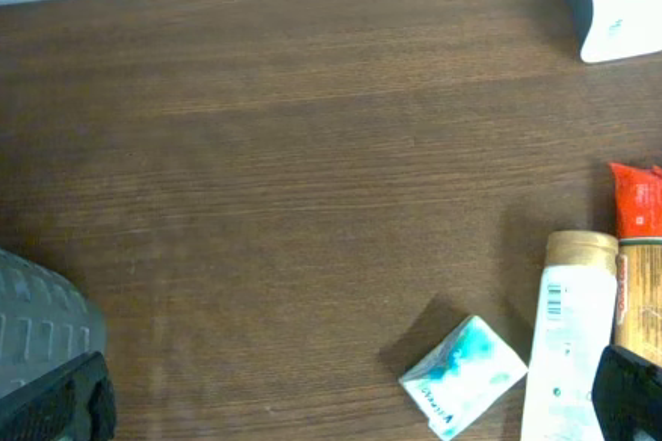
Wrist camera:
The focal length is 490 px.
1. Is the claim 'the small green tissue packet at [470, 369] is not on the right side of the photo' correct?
No.
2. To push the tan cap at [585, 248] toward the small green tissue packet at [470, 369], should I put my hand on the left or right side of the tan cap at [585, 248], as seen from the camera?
Right.
